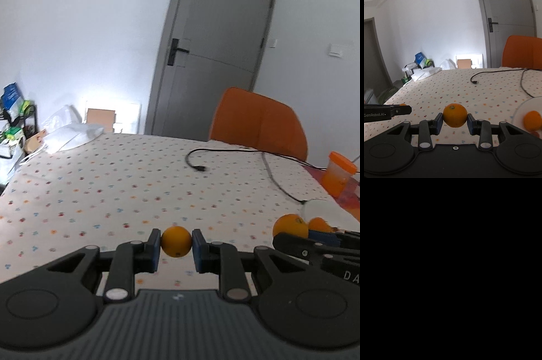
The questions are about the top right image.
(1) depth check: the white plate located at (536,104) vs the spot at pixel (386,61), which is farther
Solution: the spot at pixel (386,61)
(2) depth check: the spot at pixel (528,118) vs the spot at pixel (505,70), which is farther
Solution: the spot at pixel (505,70)
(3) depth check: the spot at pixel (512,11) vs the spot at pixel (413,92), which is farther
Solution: the spot at pixel (512,11)
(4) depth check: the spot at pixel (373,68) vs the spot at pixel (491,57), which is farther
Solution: the spot at pixel (373,68)
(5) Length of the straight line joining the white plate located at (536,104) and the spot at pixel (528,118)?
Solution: 56 mm
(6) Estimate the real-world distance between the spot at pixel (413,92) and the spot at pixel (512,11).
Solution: 1679 mm
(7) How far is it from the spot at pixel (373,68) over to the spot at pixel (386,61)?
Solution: 459 mm
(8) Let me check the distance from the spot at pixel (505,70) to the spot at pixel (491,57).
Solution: 1238 mm
